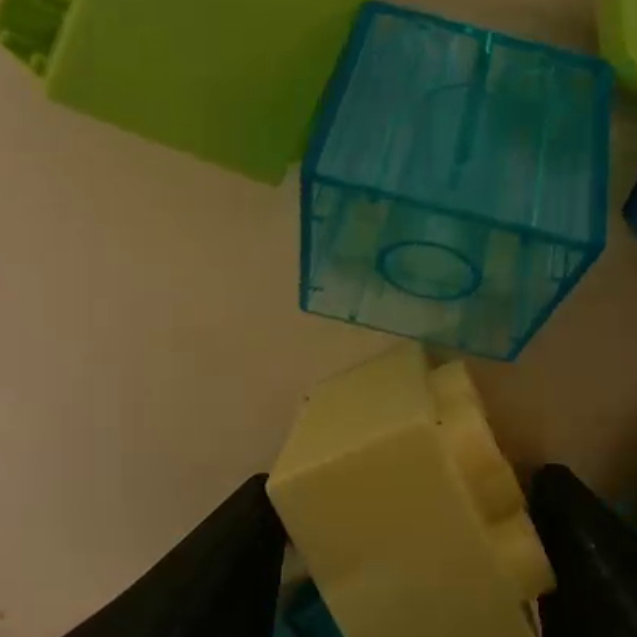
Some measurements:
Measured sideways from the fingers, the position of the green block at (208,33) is 2.2cm to the left.
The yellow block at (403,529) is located 3.1cm from the end effector's fingertips.
